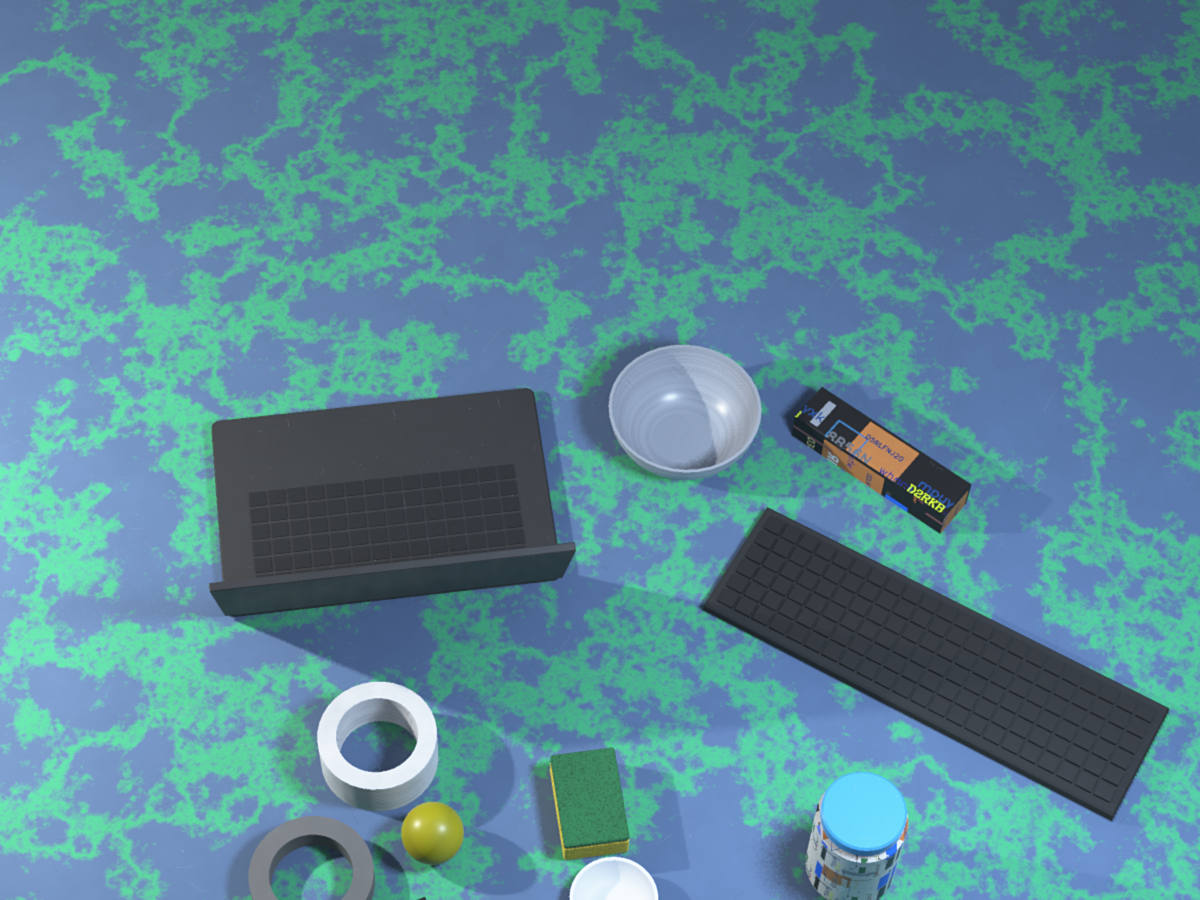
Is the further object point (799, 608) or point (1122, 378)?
point (1122, 378)

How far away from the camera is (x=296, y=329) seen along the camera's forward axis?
2.676 meters

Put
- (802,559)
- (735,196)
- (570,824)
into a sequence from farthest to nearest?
(735,196), (802,559), (570,824)

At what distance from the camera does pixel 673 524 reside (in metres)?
2.559

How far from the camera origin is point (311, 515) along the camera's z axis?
8.336ft

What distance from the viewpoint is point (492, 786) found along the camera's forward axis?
2.403 metres

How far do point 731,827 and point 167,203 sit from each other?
92.6 cm

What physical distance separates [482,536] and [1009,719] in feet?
1.767

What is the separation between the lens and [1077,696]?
8.029ft

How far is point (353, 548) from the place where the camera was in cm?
252.2

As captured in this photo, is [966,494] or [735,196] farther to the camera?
[735,196]

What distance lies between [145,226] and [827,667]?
876mm

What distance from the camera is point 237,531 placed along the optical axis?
2531mm

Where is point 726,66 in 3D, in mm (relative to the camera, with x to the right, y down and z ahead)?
(141, -428, 2880)

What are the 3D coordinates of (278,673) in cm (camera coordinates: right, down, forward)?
(-30.7, 21.3, 246.1)

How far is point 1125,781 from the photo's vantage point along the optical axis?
94.64 inches

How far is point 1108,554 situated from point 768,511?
33.9 centimetres
